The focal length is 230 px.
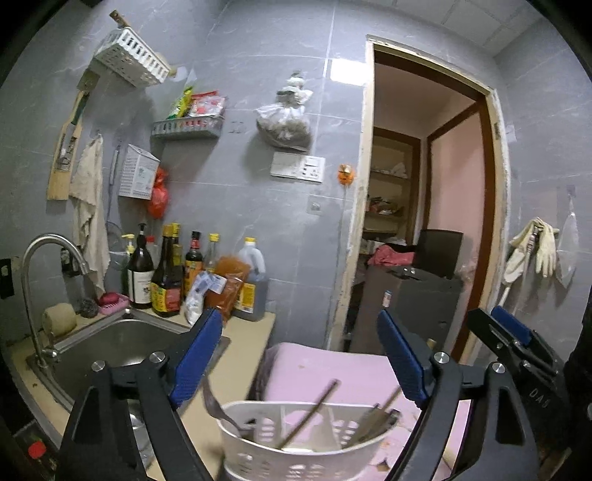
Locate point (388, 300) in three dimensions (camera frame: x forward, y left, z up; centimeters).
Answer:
(119.4, -51.8, -28.8)

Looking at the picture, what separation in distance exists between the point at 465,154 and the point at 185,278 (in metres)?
1.782

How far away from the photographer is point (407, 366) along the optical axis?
78 mm

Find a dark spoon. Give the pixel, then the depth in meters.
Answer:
(217, 406), 0.175 meters

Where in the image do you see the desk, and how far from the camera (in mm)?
(240, 355), 480 mm

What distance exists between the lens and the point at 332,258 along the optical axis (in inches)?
29.50

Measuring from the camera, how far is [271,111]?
2.011 ft

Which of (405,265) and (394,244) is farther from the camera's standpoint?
(394,244)

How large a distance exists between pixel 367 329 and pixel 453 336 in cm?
58.3

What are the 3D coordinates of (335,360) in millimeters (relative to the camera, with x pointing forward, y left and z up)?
(500, -92, -268)

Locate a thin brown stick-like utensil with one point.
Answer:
(310, 413)

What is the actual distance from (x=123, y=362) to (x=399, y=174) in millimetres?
2285

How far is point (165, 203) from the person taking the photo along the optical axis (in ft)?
2.266

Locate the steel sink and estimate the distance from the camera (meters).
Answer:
[123,344], 0.459 meters

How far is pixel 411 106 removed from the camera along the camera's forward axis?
1.613m

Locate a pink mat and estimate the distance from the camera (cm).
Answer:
[333,370], 46.2 cm

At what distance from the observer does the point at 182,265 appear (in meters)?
0.711

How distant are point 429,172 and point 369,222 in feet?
2.451

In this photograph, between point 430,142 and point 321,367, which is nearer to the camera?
point 321,367

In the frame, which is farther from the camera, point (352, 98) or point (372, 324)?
point (372, 324)

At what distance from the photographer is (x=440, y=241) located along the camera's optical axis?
1317 mm

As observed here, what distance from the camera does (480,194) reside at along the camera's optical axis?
1013 mm

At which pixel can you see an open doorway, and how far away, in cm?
(425,207), 176.5 cm
